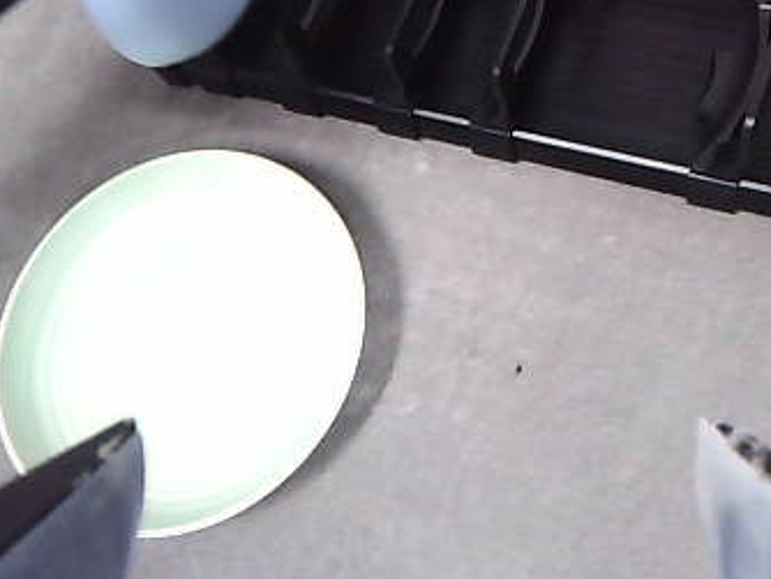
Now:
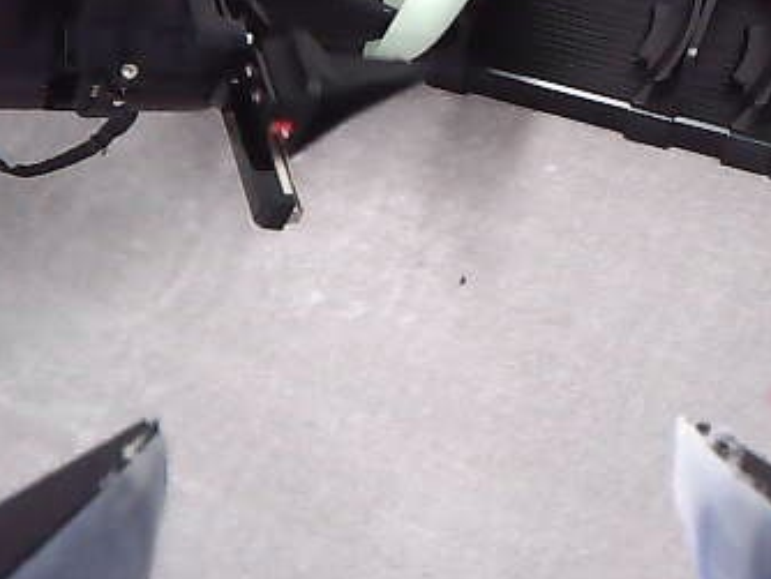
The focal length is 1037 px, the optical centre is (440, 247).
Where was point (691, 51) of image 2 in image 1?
[748, 119]
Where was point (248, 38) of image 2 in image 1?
moved
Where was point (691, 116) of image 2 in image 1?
[759, 179]
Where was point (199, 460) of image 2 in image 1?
[257, 569]
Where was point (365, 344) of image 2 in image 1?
[420, 443]
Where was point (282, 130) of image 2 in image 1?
moved
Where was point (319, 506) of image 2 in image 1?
out of view
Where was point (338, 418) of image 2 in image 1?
[394, 524]
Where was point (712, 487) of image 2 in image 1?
on the gripper
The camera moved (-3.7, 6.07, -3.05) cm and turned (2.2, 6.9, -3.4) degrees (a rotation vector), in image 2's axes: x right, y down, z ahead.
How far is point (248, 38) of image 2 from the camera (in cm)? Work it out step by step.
Match in image 1: it moved, so can't triangulate
Depth ≈ 38.1 cm
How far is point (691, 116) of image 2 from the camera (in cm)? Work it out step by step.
Match in image 1: (759, 179)
Lens distortion: small
With the camera's turn undone = (759, 179) rotated by (-2.2, -6.9, 3.4) degrees = (628, 235)
Disparity in y = 235 - 116 = 119 px
Pixels from centre = 235 - 247 = -12 px
Depth = (focal length * move down - pixels from centre * move ahead) / disparity = (1037 * 6.07 - (-12) * (-3.05)) / 119 = (6294.59 - 36.6) / 119 = 6257.99 / 119 = 52.6 cm
